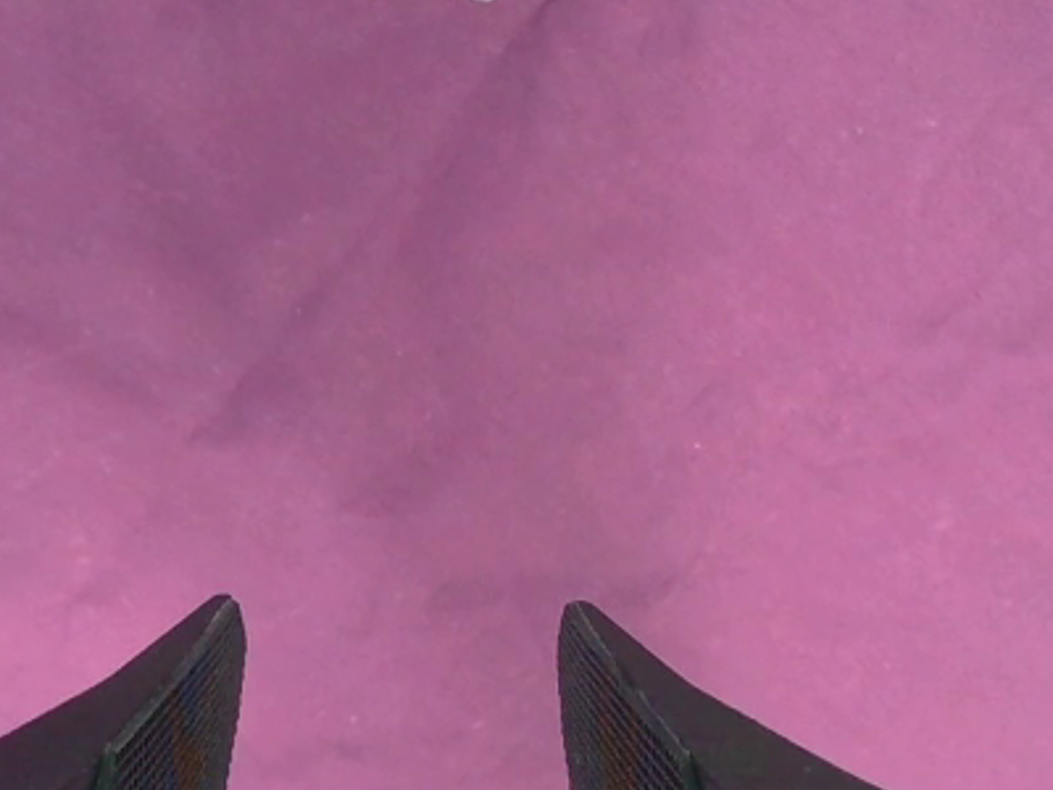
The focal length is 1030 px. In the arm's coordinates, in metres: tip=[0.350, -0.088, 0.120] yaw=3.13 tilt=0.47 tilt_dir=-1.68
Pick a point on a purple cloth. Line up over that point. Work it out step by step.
Purple cloth: pixel (77, 240)
Spot straight below the gripper: (382, 401)
Error right in the picture ≈ -0.066 m
Error up in the picture ≈ 0.039 m
Picture right, in the arm's axes = (cos(yaw), sin(yaw)) = (cos(3.13), sin(3.13)) = (-1.000, 0.012)
Picture up, in the arm's axes = (-sin(yaw), cos(yaw)) = (-0.012, -1.000)
Move = error right * picture right + error up * picture up = -0.066 * (-1.000, 0.012) + 0.039 * (-0.012, -1.000) = (0.066, -0.040) m
Target = tip + move = (0.350, -0.088) + (0.066, -0.040) = (0.416, -0.128) m
Length of the move = sqrt(0.066^2 + (-0.040)^2) = 0.077 m
Already lined up (within 0.02 m)? 0.077 >= 0.02, so no
